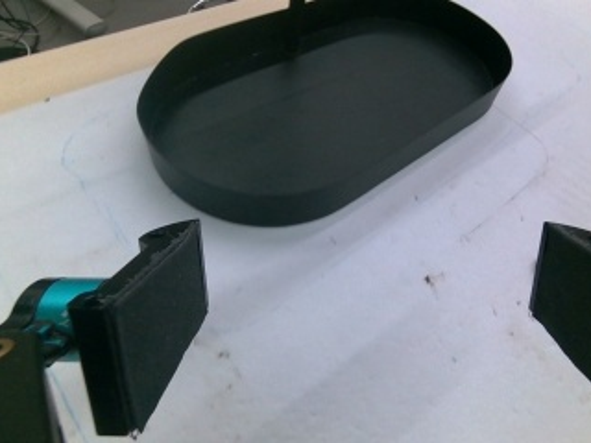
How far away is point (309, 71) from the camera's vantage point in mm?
316

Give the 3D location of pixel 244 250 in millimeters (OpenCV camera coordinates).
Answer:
(-27, 16, 222)

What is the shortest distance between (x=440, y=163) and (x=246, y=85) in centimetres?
15.1

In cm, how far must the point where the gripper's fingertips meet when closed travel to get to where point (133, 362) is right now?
6.5

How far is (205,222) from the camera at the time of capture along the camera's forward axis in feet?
0.758

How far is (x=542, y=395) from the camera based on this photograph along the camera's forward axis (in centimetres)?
18.6

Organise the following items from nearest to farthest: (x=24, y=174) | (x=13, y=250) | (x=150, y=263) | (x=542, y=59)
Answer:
(x=150, y=263) → (x=13, y=250) → (x=24, y=174) → (x=542, y=59)

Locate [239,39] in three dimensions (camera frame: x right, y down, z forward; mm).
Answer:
(-41, -135, 300)

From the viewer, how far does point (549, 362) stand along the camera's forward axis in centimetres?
19.5

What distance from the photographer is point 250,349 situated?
7.55 inches

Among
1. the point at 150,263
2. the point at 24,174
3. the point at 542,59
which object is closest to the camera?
the point at 150,263

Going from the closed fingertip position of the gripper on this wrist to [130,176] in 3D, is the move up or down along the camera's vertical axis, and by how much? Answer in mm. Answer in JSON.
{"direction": "up", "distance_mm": 34}

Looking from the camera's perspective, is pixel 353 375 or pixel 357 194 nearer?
pixel 353 375

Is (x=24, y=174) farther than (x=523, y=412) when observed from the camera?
Yes

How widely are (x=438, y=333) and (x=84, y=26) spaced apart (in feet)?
4.810

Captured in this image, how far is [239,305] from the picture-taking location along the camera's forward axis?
8.04 inches

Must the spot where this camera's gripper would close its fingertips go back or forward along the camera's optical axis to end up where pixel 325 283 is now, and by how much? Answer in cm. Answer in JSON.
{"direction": "forward", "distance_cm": 10.2}

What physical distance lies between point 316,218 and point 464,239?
0.091 m

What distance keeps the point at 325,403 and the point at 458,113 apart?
0.666 ft

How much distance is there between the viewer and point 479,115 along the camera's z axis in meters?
0.297

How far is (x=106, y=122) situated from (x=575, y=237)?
10.65 inches

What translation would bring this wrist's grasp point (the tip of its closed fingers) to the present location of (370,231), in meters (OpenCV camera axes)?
(0.025, -0.002, 0.122)

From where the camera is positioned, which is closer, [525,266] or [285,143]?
[525,266]

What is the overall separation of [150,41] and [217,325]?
10.84 inches

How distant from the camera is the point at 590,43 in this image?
1.278ft

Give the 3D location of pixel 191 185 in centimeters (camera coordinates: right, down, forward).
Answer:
(-5.5, -1.9, 22.0)

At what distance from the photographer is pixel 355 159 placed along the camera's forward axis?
0.872 feet
